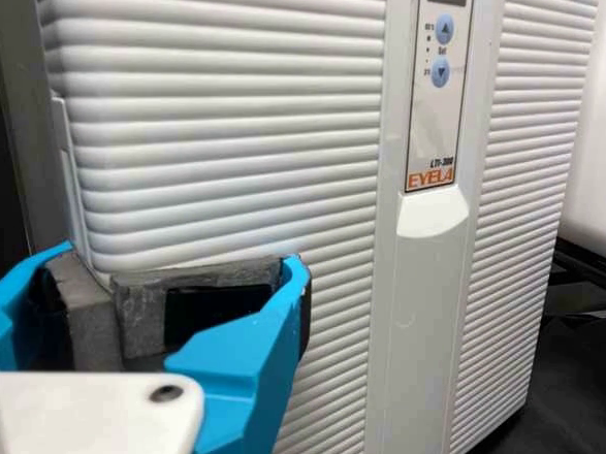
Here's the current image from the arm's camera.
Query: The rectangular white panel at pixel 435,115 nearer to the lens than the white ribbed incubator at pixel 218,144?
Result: no
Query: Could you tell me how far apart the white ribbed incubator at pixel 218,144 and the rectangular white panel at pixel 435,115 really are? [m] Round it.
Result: Best guess: 0.12 m.
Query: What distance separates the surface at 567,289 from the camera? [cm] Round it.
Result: Roughly 59 cm from the viewpoint.
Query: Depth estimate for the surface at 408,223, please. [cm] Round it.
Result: 23 cm.
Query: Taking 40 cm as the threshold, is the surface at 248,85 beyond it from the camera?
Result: no
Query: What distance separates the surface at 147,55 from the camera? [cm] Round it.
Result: The camera is 14 cm from the surface at 147,55.
